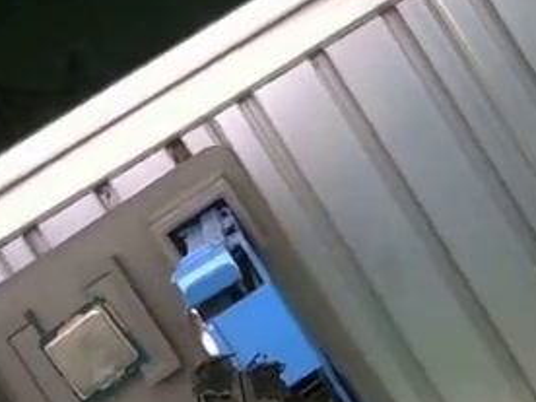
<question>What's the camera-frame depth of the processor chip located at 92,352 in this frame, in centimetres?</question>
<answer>34.2 cm.</answer>
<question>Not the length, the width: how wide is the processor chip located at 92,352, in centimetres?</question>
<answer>3.3 cm.</answer>
